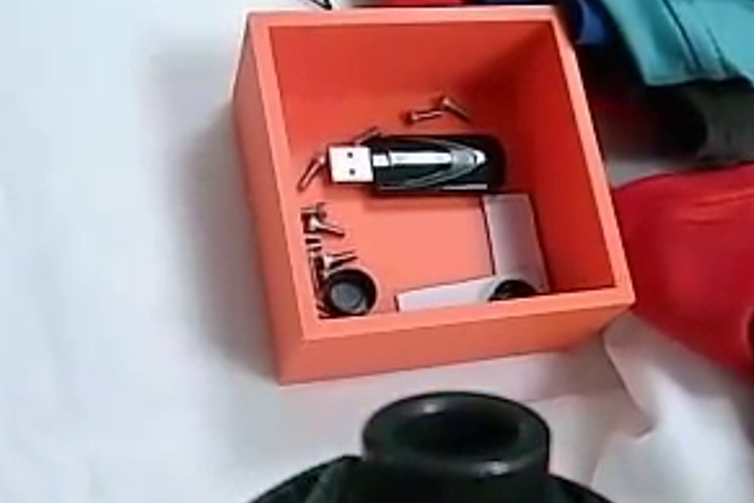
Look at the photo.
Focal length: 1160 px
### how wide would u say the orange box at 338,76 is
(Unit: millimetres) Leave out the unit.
107

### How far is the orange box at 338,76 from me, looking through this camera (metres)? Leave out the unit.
0.372

